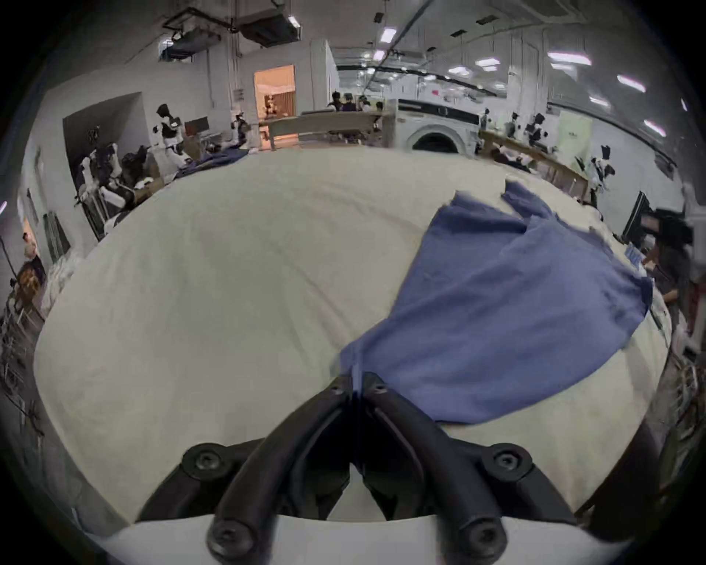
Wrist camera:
Of the spot at pixel (178, 337) and the spot at pixel (387, 248), the shallower in depth is the spot at pixel (178, 337).
The spot at pixel (295, 120) has a depth from the camera of 103.9 cm.
A string stretched from the spot at pixel (178, 337) to the spot at pixel (240, 180) would measure 45.2 cm.
The depth of the spot at pixel (240, 180) minus the depth of the spot at pixel (377, 354) comes out to 29.2 cm.
The spot at pixel (453, 397) has a depth from the camera of 13.1 cm.
